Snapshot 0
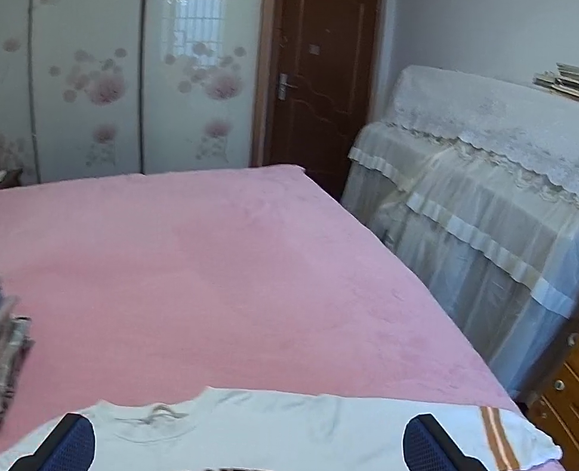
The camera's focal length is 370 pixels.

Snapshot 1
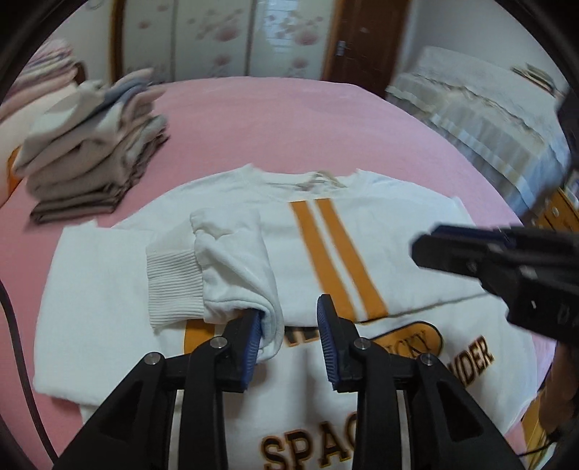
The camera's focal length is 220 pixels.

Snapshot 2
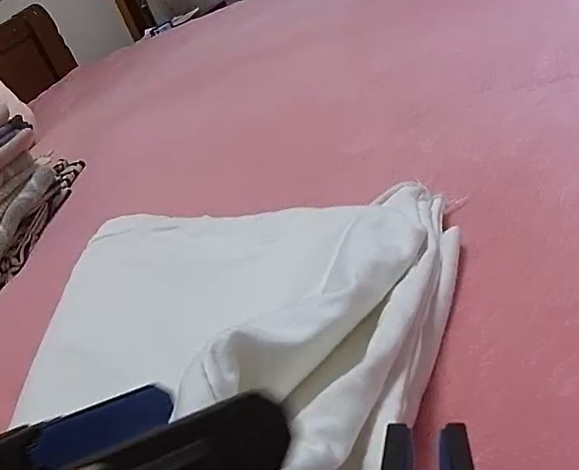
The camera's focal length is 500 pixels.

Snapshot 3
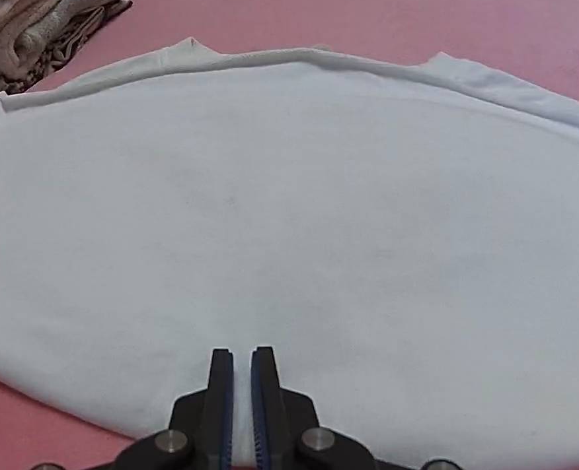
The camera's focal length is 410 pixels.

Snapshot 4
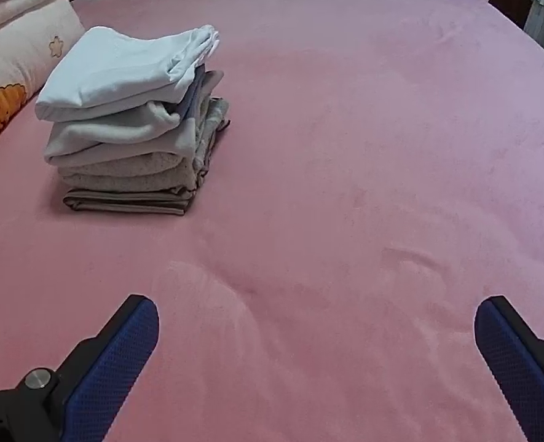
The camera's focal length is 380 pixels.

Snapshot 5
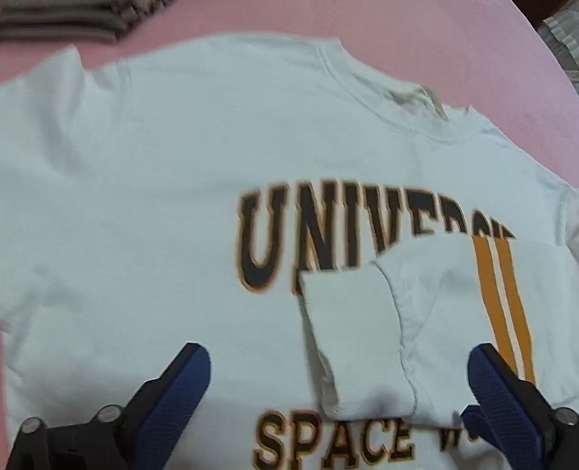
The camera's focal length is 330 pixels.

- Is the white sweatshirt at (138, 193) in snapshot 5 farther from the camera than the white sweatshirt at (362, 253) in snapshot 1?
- No.
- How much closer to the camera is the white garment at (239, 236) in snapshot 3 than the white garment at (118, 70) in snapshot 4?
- 296 mm.
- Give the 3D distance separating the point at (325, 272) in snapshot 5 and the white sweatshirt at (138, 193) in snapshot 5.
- About 115 mm.
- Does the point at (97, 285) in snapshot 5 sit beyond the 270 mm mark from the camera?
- No.
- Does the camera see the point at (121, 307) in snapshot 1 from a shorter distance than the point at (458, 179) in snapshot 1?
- Yes.
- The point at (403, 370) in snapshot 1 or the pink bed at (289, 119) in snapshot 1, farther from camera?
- The pink bed at (289, 119) in snapshot 1.
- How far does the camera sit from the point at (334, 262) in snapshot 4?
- About 447 mm.
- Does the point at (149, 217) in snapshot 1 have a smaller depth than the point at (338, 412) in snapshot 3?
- No.
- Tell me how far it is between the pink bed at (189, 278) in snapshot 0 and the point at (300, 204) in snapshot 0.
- About 594 mm.
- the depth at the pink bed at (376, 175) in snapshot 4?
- About 546 mm.
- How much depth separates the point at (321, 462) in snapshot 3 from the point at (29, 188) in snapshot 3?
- About 109 mm.
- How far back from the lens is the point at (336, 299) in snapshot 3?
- About 130 mm.
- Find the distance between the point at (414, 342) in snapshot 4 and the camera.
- About 365 mm.
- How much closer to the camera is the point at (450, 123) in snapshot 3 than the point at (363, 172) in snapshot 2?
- 149 mm.
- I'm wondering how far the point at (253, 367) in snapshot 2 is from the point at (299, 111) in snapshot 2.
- About 345 mm.
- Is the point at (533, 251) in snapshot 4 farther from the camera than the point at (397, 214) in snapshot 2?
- Yes.
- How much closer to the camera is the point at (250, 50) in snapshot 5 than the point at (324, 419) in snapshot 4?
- 96 mm.
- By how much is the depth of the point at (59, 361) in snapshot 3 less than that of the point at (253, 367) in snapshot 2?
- 45 mm.
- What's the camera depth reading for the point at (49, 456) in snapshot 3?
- About 103 mm.
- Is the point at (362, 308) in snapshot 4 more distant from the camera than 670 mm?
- No.
